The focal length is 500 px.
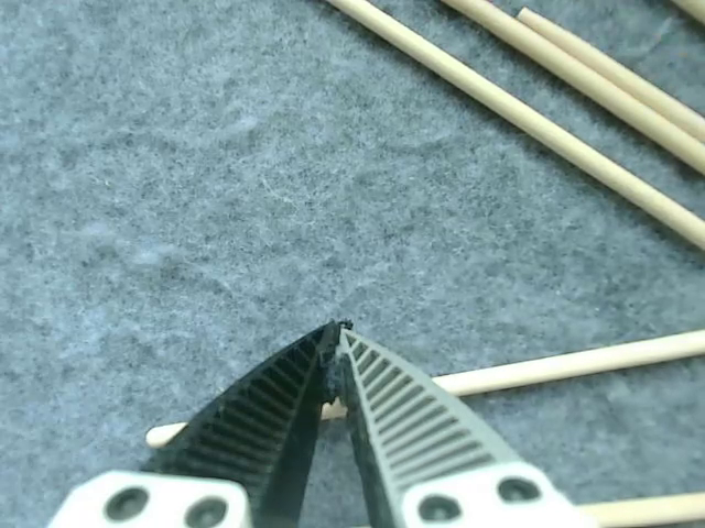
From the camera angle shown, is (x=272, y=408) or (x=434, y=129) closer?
(x=272, y=408)

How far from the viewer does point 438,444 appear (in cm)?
8.3

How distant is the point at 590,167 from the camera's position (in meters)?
0.13

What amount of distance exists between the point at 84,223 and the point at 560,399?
138 millimetres

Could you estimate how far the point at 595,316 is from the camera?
12.7cm

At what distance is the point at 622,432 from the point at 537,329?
0.03 m

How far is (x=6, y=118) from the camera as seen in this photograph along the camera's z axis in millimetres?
149

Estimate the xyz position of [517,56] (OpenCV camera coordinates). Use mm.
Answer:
(45, -56, 135)

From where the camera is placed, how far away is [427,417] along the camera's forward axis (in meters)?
0.09

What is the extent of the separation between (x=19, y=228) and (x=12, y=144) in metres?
0.03

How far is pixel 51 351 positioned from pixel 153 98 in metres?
0.08

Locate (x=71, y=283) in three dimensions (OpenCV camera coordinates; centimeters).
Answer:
(-8.0, 0.6, 14.2)

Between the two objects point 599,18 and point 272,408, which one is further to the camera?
point 599,18

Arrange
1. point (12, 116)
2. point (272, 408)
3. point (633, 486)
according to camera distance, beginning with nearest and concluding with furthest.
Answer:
point (272, 408) < point (633, 486) < point (12, 116)

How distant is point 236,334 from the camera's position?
0.14 metres

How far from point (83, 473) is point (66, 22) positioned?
0.432ft

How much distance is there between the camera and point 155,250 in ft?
0.46

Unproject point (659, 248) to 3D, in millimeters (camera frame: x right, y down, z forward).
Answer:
(78, -4, 127)

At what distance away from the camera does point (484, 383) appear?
0.12 m

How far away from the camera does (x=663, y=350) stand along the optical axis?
12.1 cm

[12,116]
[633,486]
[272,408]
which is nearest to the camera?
[272,408]

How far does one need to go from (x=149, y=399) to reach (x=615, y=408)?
122 mm

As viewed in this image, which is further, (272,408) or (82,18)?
(82,18)
